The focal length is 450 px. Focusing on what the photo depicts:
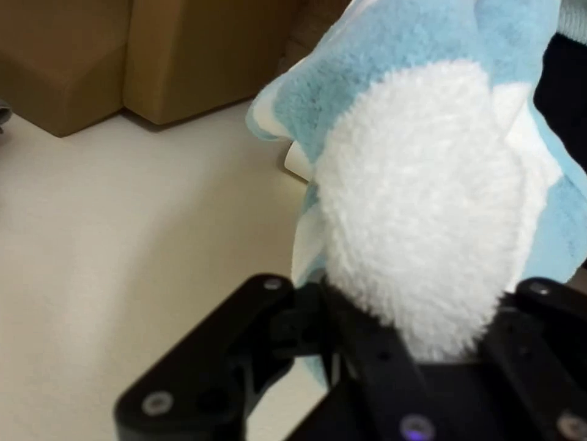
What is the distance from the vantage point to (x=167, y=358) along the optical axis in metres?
0.096

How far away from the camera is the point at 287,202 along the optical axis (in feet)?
3.457

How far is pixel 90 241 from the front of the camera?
0.722 meters

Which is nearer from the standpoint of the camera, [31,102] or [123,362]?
[123,362]

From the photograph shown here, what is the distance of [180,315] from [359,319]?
613 millimetres

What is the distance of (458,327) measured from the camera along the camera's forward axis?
106 mm

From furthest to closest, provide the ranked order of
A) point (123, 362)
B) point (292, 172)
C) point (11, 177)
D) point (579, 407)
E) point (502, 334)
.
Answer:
point (292, 172) → point (11, 177) → point (123, 362) → point (502, 334) → point (579, 407)

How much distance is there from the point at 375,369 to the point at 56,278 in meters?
0.659

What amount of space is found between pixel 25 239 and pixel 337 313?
69.8cm

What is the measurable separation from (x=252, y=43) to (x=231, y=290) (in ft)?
2.452

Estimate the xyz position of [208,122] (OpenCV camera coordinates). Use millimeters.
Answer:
(-230, -263, 1220)

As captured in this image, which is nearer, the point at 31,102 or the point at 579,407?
the point at 579,407

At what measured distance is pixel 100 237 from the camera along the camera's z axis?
73.5 centimetres

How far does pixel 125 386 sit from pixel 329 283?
52.8 cm

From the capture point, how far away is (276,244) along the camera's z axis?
2.988ft

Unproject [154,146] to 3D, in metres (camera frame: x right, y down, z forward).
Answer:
(-0.310, -0.165, 1.015)

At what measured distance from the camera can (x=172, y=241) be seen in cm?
79.7

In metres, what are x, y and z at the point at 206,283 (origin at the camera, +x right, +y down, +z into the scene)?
(-0.143, 0.105, 0.748)

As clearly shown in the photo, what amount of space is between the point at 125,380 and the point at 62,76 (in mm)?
585

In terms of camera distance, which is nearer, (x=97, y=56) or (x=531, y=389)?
(x=531, y=389)

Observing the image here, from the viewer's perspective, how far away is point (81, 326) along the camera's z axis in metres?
0.600

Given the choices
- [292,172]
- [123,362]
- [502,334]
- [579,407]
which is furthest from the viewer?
[292,172]

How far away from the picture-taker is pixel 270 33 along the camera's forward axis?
4.232 ft
